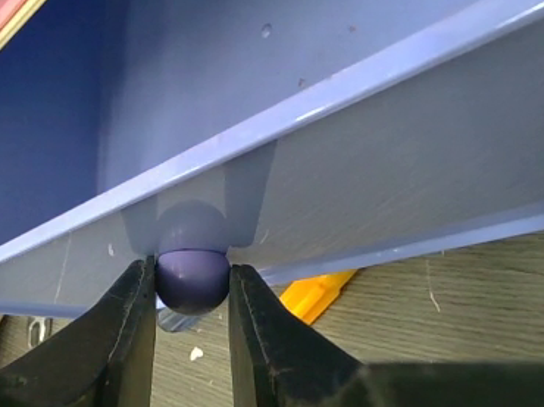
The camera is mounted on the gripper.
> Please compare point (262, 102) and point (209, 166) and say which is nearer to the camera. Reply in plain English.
It's point (209, 166).
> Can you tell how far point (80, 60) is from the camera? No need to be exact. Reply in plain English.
Close to 10 inches.
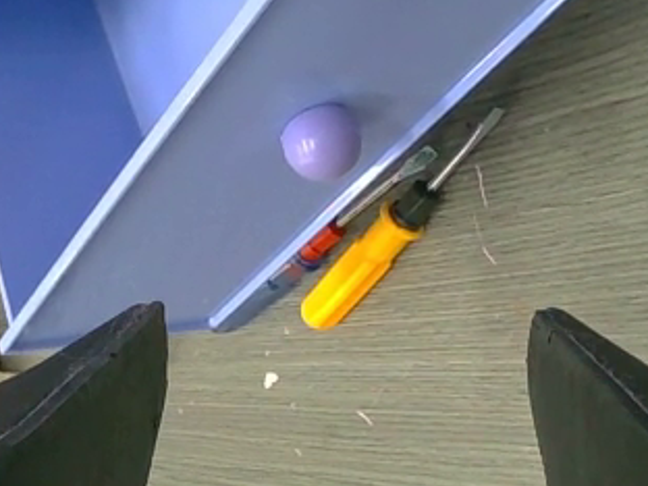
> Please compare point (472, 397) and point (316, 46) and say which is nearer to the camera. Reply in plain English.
It's point (316, 46).
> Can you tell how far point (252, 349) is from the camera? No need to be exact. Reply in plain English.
Close to 16 inches.
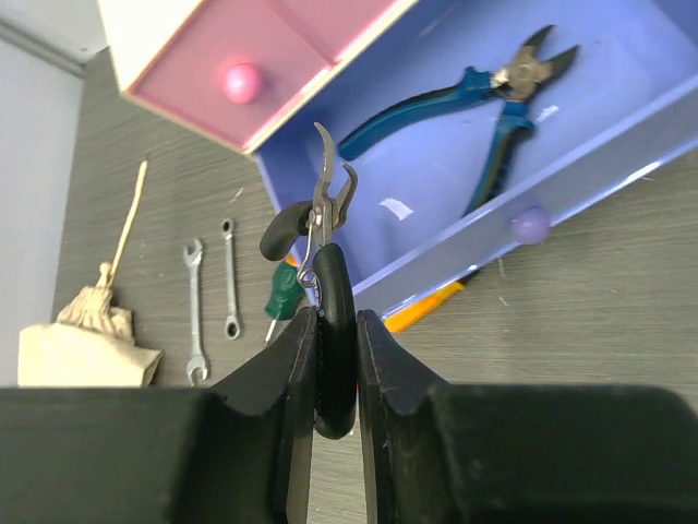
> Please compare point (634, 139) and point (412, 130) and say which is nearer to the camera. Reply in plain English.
It's point (634, 139).
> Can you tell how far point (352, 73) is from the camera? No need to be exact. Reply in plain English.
Close to 12 inches.
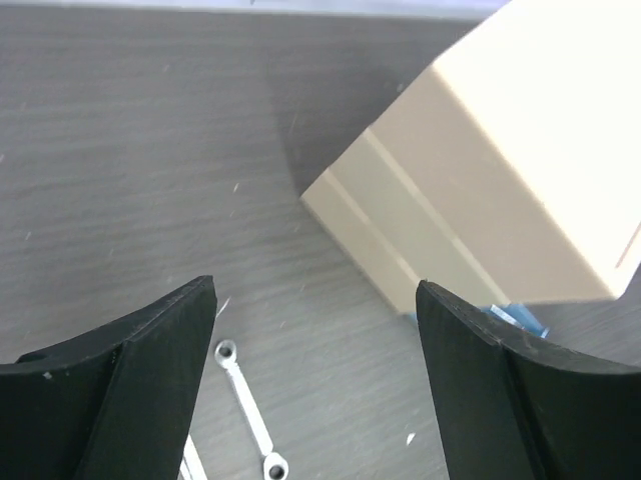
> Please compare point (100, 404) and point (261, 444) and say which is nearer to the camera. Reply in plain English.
It's point (100, 404).
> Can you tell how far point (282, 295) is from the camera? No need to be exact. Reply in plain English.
Close to 16 inches.
